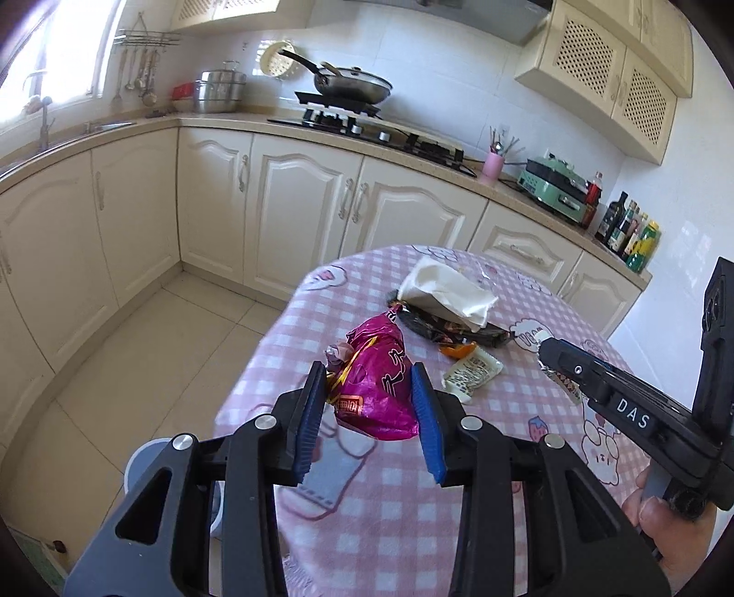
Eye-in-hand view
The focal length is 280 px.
[request] Who is nearer to the camera, the worktop at (528, 413) or pixel (370, 433)? Don't guess: give "None" if it isn't shown.
[reply] pixel (370, 433)
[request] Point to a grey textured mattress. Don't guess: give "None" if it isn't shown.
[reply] None
